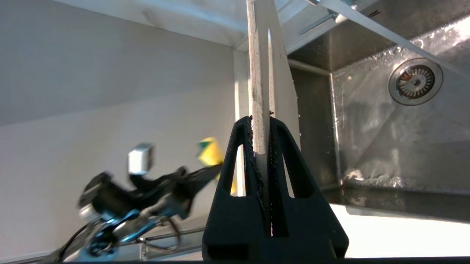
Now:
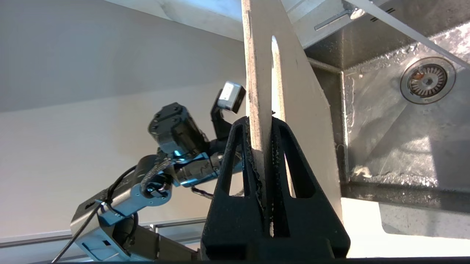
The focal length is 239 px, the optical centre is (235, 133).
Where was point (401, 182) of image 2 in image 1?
[393, 185]
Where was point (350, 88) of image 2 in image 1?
[339, 90]
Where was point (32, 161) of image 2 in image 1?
[10, 181]
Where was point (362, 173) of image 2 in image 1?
[354, 176]
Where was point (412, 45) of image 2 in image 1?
[399, 46]
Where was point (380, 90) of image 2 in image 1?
[369, 91]
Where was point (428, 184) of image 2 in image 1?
[420, 186]
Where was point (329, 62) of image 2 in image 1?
[318, 64]
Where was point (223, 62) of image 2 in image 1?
[210, 68]
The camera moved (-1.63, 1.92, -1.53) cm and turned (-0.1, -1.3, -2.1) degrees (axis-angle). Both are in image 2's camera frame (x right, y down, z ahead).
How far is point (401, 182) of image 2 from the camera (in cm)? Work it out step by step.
Match in image 1: (393, 185)
Lens distortion: small
Corrected for the turn = (393, 185) rotated by (0.1, 1.3, 2.1) degrees = (399, 191)
Parallax in y = 191 - 182 = 9 px, too small to triangulate
Depth: about 60.2 cm
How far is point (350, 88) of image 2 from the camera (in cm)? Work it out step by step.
Match in image 1: (339, 90)
Lens distortion: small
Corrected for the turn = (339, 90) rotated by (0.1, 1.3, 2.1) degrees = (347, 93)
Parallax in y = 93 - 88 = 5 px, too small to triangulate
Depth: about 75.3 cm
